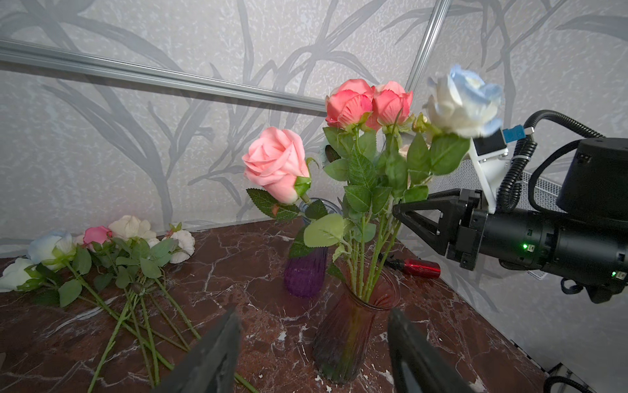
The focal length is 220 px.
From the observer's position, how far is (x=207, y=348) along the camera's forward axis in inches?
2.82

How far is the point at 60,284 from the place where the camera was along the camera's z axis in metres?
0.442

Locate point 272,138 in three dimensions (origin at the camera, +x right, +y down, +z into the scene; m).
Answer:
(-0.034, -0.045, 0.185)

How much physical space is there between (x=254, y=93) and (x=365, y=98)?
1.214 ft

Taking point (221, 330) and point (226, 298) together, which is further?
point (226, 298)

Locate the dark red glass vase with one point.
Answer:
(342,340)

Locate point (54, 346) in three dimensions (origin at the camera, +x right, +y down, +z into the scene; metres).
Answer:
(-0.436, 0.237, 0.371)

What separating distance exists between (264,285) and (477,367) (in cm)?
53.1

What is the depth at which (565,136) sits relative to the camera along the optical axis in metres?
0.536

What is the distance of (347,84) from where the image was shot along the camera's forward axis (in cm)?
29.4

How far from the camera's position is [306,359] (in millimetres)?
442

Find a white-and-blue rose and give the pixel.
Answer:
[462,102]

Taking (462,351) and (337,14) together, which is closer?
(462,351)

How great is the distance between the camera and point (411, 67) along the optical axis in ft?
2.709

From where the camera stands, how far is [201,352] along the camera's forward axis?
0.070 meters

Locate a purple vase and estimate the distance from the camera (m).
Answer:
[304,275], 0.520 m

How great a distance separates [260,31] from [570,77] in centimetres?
75.2

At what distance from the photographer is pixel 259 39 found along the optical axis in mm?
547

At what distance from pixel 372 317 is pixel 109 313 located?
1.644 feet

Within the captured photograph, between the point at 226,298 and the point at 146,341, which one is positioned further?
the point at 226,298
